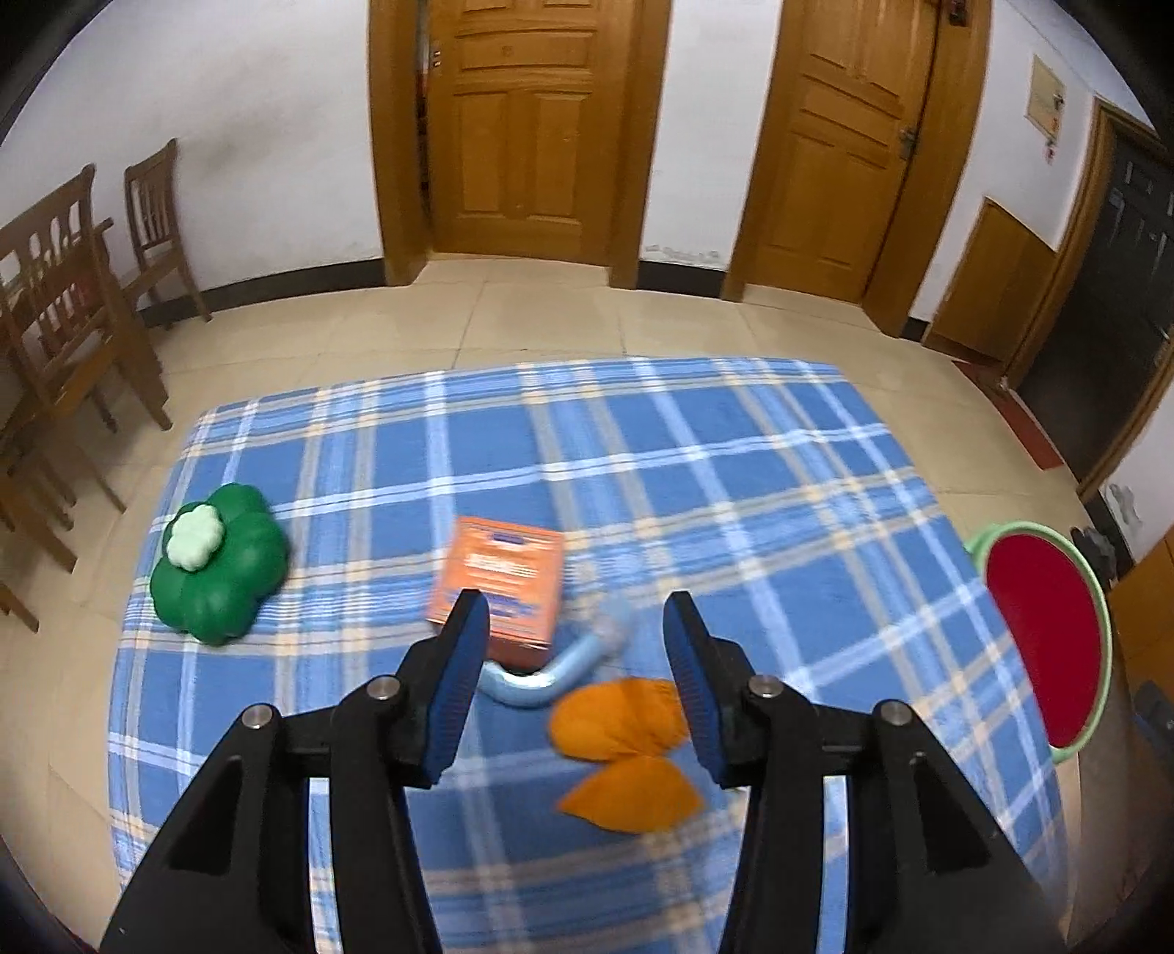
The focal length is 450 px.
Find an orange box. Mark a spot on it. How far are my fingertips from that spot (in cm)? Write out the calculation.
Where the fingertips would meet: at (581, 603), depth: about 13.1 cm
Orange box: at (507, 561), depth: about 16.6 cm
Forward = object depth - fingertip depth = 16.6 - 13.1 = 3.5 cm
Right of the fingertips: about -2.8 cm
Down from the fingertips: about -0.6 cm
Total distance = sqrt(forward^2 + right^2 + down^2) = sqrt(3.5^2 + (-2.8)^2 + (-0.6)^2) = 4.5 cm
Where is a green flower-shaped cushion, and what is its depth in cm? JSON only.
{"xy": [213, 604], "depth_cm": 15.8}
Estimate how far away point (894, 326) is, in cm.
168.3
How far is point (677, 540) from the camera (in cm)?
23.1
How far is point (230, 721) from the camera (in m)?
0.143
